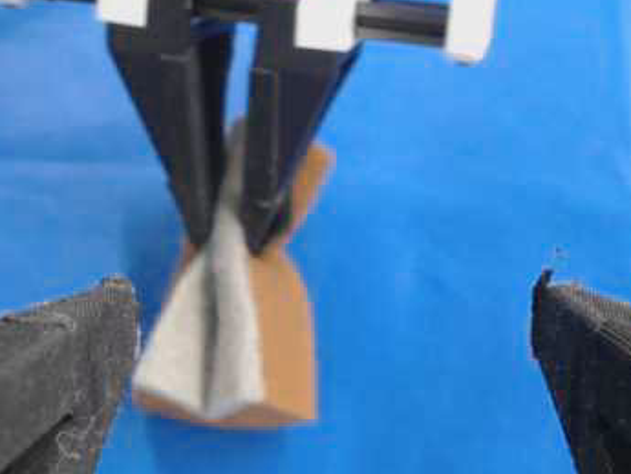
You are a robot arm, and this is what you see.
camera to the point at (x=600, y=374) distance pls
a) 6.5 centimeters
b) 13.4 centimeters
b
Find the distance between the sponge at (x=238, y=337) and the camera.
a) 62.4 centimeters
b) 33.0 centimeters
b
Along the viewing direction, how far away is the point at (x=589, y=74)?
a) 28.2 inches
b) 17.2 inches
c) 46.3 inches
b
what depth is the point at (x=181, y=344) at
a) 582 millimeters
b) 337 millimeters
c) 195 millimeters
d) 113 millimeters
b
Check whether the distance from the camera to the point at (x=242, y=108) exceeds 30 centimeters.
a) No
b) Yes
b
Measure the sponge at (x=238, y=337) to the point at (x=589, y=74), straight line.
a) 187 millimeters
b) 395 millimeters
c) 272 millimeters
a
